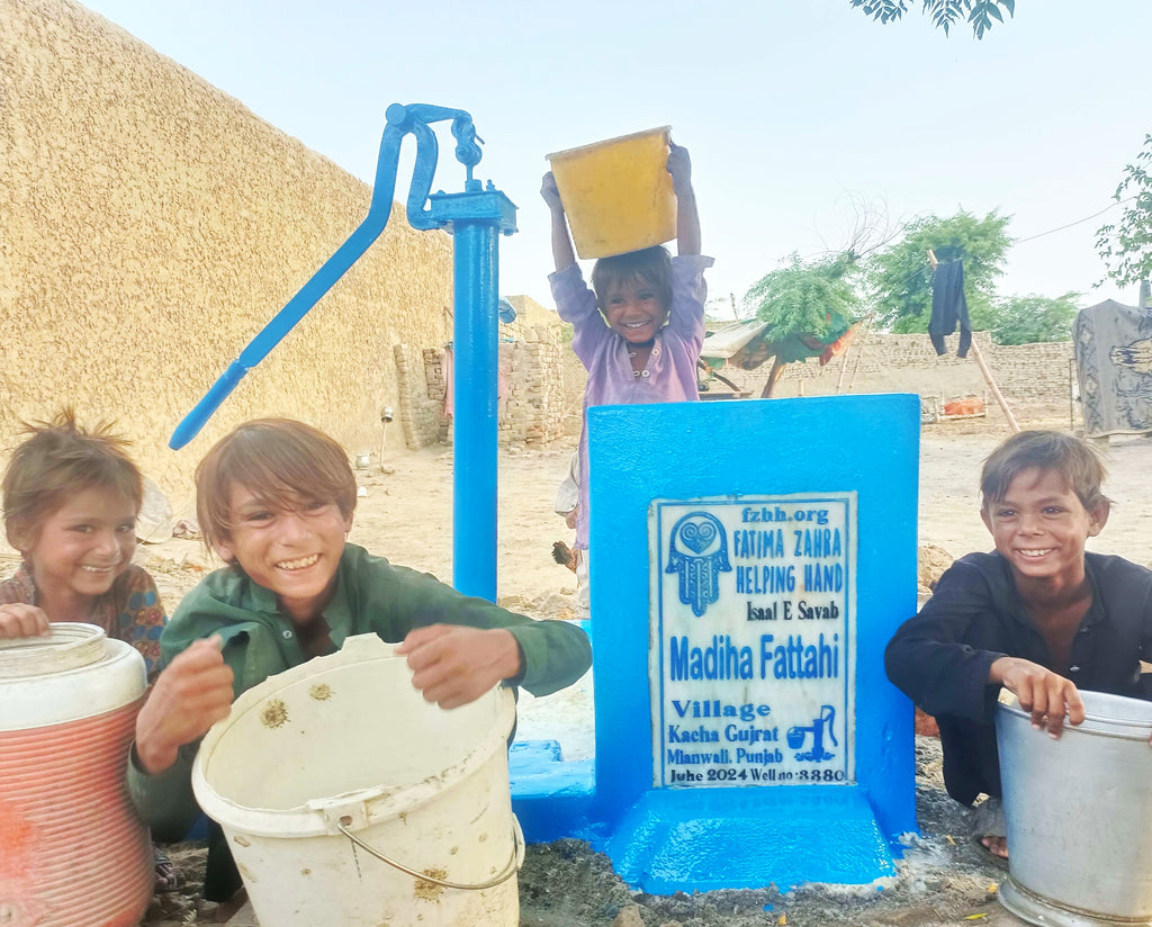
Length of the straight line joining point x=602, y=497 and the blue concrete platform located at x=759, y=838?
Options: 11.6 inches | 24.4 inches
24.4 inches
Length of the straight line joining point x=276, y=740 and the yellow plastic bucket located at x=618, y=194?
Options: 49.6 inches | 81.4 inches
49.6 inches
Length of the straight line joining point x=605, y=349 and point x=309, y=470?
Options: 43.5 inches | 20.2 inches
43.5 inches
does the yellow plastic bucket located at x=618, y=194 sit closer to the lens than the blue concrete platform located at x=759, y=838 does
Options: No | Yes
No
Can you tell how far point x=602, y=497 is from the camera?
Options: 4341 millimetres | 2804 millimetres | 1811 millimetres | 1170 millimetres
1811 millimetres
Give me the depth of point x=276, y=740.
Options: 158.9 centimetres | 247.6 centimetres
158.9 centimetres
